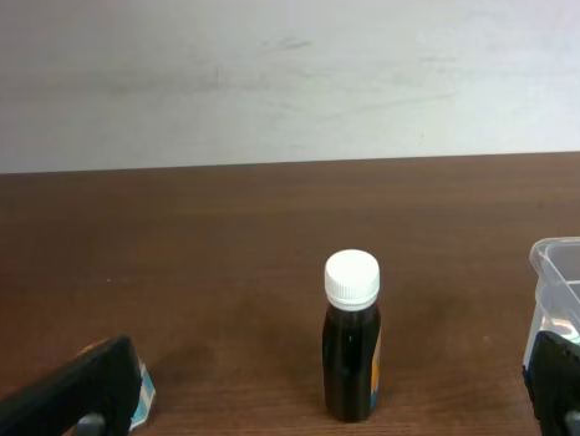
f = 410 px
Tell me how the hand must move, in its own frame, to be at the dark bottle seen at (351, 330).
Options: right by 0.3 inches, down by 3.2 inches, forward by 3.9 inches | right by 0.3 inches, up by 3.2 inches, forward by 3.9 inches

right by 0.3 inches, down by 3.2 inches, forward by 3.9 inches

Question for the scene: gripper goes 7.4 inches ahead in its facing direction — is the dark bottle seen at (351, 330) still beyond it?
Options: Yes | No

No

